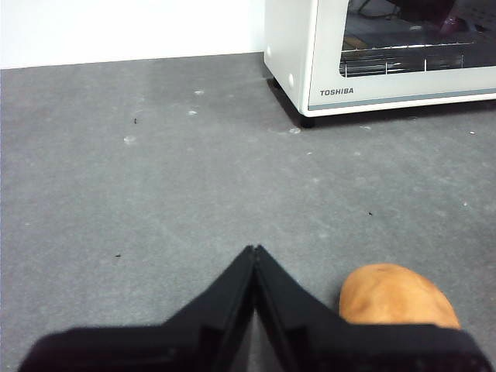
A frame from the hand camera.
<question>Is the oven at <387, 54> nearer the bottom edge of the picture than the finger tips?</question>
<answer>no</answer>
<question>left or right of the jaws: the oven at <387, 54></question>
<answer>right</answer>
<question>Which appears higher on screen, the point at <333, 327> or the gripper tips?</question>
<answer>the gripper tips</answer>
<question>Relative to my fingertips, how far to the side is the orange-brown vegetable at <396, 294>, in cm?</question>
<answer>7.2 cm right</answer>
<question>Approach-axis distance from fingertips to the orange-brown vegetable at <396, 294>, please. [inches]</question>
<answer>1.8 in</answer>
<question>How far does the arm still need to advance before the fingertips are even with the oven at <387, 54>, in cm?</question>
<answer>32.0 cm</answer>
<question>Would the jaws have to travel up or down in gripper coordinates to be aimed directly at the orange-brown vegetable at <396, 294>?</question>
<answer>down</answer>
